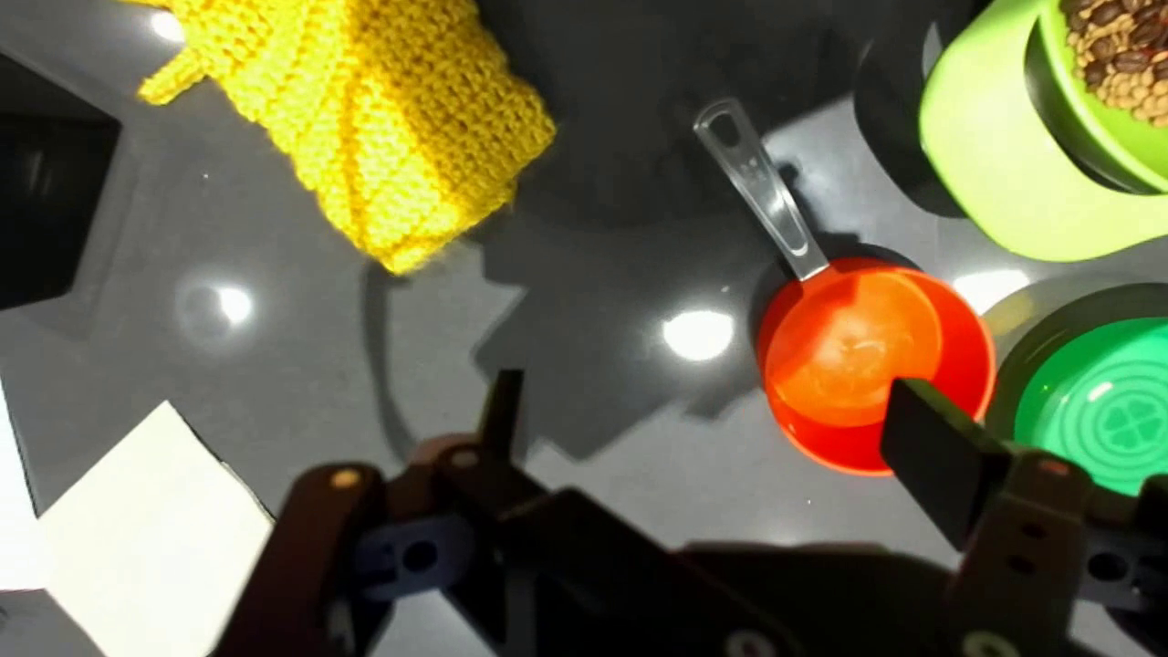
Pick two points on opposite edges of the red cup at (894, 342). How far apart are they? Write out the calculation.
Actual size ≈ 9.2 cm
Endpoints: (775, 419), (963, 299)
Size in the image = √((963 - 775)² + (419 - 299)²) = 223 px
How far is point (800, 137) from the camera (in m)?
0.300
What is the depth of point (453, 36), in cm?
28.3
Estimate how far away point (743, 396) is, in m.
0.334
